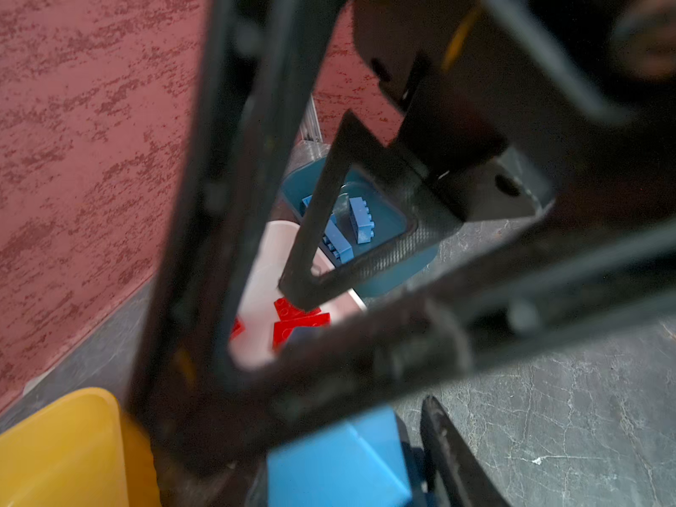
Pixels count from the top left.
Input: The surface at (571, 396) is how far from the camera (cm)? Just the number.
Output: 25.1
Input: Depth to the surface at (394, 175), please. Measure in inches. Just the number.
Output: 4.6
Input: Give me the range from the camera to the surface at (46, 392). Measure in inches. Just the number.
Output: 14.3
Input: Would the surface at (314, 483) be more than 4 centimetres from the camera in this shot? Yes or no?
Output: yes
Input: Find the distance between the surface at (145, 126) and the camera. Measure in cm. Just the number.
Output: 42.3
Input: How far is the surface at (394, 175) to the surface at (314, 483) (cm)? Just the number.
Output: 9.9
